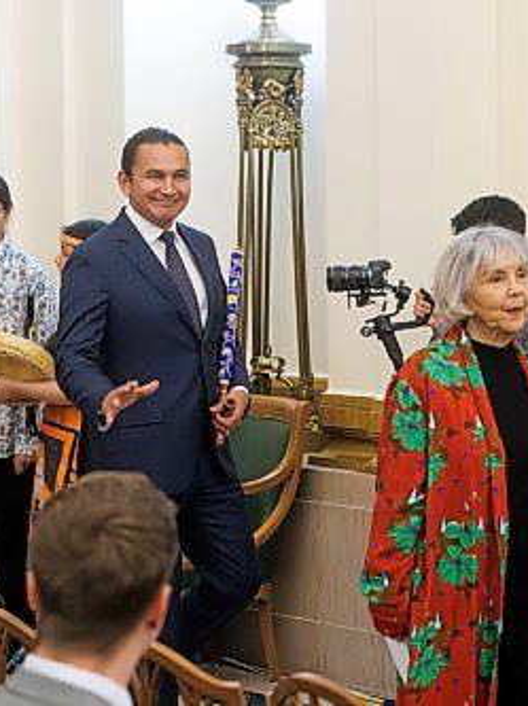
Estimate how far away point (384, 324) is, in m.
5.754
